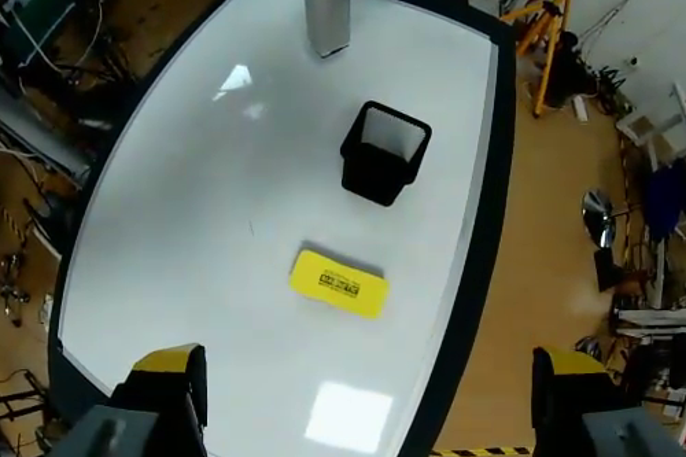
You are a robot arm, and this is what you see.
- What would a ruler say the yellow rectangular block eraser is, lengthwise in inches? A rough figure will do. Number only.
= 4
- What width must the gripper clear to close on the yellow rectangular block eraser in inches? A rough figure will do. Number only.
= 2
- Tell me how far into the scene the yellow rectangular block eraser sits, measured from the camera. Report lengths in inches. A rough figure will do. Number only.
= 13
